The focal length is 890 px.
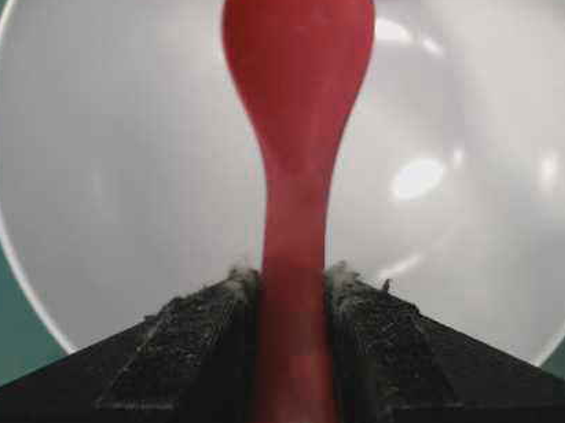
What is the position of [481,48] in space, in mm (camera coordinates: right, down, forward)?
(53, -44, 240)

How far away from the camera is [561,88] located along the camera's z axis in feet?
0.715

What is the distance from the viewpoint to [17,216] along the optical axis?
0.736ft

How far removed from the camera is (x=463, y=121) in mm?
254

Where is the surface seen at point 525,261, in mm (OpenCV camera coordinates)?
(63, 13, 229)

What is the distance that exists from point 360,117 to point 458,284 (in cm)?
5.8

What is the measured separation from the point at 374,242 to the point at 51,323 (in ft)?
0.319

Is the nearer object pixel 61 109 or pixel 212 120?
pixel 61 109

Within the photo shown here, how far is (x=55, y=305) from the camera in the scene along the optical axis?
0.230 m

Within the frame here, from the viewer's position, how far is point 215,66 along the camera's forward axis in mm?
266

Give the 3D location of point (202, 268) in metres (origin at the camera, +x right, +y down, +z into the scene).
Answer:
(-0.024, 0.017, 0.265)

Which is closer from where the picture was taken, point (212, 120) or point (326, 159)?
point (326, 159)

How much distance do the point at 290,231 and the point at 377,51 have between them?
0.345 ft

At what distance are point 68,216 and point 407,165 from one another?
98 mm

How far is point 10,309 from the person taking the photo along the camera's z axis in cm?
30.6

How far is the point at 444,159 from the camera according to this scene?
0.259 m

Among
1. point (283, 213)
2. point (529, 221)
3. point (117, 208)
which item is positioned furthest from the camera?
point (117, 208)

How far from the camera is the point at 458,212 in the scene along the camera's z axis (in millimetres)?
255

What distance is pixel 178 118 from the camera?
0.267 metres

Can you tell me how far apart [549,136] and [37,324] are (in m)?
0.180

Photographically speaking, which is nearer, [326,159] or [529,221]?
[326,159]

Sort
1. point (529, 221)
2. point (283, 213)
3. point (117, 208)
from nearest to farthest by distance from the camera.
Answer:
point (283, 213) < point (529, 221) < point (117, 208)

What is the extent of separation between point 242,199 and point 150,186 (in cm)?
2.9
